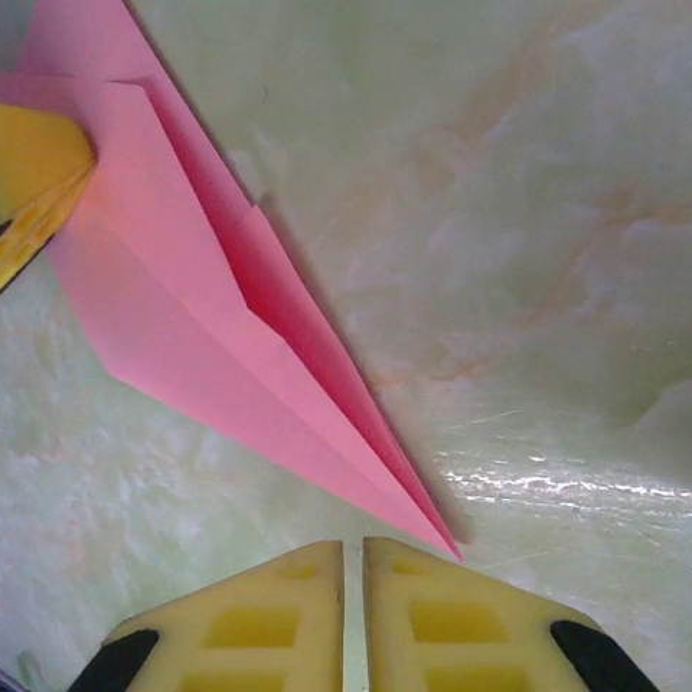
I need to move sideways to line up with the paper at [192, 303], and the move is 4.5 cm to the left.
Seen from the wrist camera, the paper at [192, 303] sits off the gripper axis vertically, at 1.6 cm up.
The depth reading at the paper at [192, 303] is 16.2 cm.
